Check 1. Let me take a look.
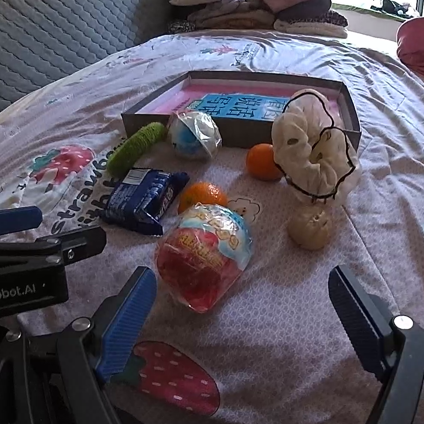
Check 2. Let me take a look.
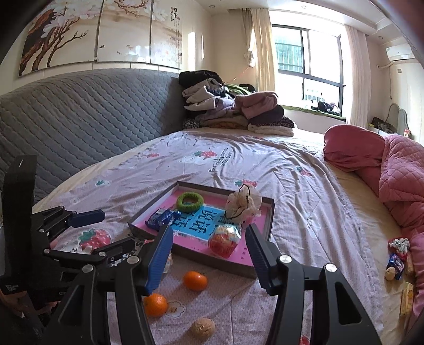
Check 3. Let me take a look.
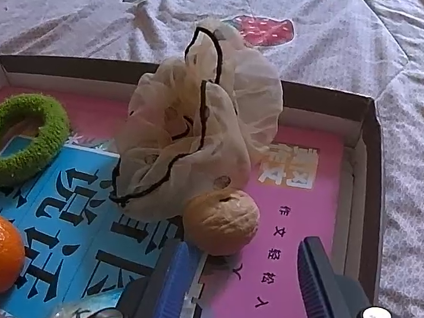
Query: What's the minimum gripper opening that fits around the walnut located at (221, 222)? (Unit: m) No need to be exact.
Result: 0.03m
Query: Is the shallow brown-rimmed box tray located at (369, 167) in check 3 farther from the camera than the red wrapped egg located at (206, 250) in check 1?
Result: yes
